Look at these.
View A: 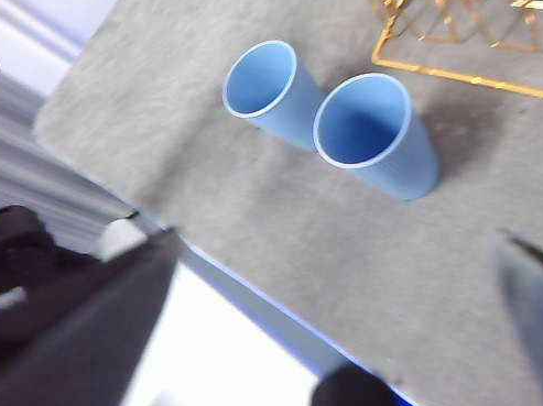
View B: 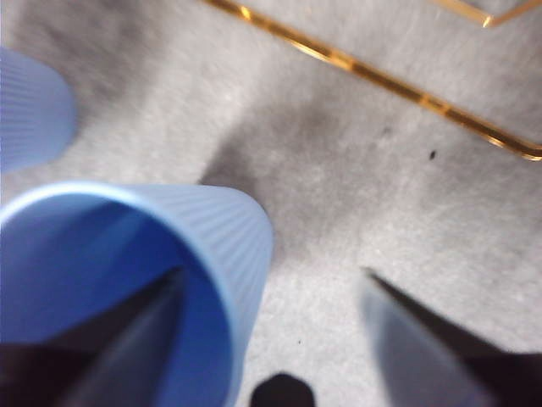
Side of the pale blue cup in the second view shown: left.
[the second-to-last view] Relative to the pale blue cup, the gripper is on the left.
